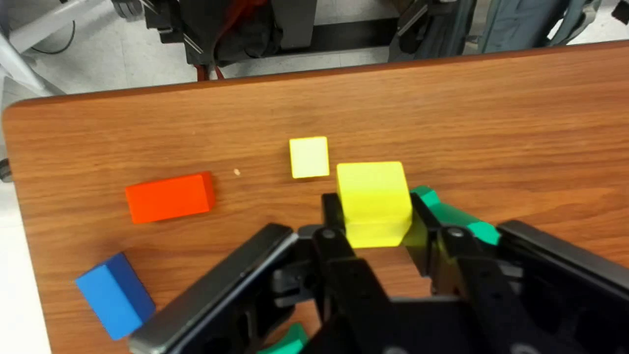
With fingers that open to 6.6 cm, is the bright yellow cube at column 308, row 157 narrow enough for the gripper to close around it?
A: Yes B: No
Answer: A
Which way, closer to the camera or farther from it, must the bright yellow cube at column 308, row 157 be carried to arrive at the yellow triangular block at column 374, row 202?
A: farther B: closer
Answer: B
